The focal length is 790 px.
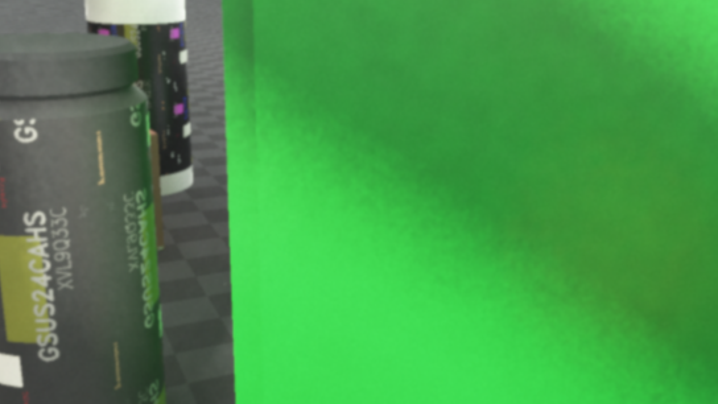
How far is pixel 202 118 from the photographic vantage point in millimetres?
876

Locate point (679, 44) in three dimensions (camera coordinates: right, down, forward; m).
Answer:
(0.093, -0.046, 0.223)

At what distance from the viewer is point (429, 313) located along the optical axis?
0.808ft

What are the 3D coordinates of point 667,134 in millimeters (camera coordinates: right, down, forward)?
(92, -20, 231)

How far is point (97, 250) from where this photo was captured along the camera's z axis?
0.273 m

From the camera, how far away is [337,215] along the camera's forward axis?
0.235m

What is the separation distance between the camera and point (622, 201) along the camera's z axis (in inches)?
9.34

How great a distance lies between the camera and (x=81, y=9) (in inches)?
82.51

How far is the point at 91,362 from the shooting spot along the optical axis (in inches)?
11.14

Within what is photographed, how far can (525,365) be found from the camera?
0.832ft

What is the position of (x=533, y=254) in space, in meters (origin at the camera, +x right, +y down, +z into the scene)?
(0.054, 0.016, 0.242)

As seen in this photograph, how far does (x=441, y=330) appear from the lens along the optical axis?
24.8cm
